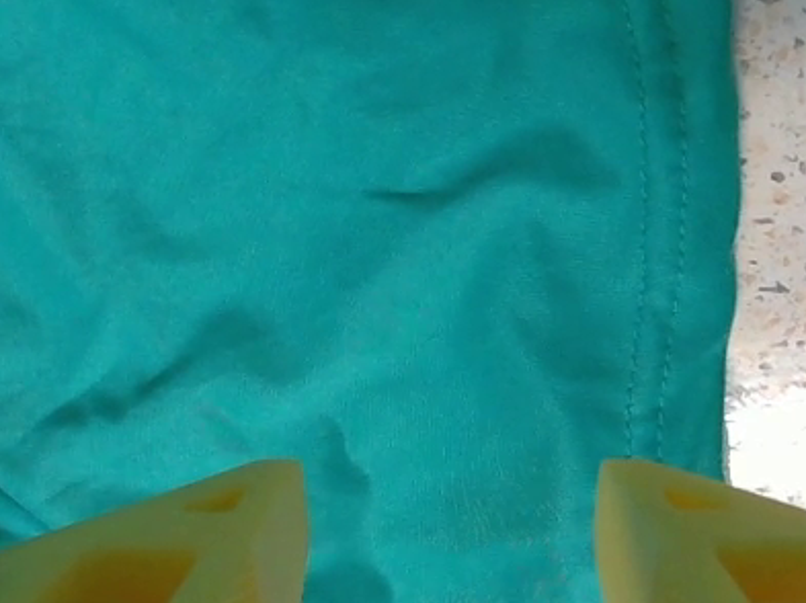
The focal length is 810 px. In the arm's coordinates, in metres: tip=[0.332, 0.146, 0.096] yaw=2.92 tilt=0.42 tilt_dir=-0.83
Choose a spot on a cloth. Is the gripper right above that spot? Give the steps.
Cloth: pixel (259, 85)
Going straight down, the gripper lands at: (583, 283)
Error right in the image ≈ -0.075 m
Error up in the image ≈ 0.041 m
Image right, in the arm's axes = (cos(yaw), sin(yaw)) = (cos(2.92), sin(2.92)) = (-0.976, 0.220)
Image up, in the arm's axes = (-sin(yaw), cos(yaw)) = (-0.220, -0.976)
Move = error right × image right + error up × image up = -0.075 × (-0.976, 0.220) + 0.041 × (-0.220, -0.976) = (0.064, -0.057) m
New position = tip + move = (0.332, 0.146) + (0.064, -0.057) = (0.396, 0.089) m
Distance to move = √(0.064² + (-0.057)²) = 0.086 m
Lined up (within 0.02 m)? 0.086 ≥ 0.02, so no
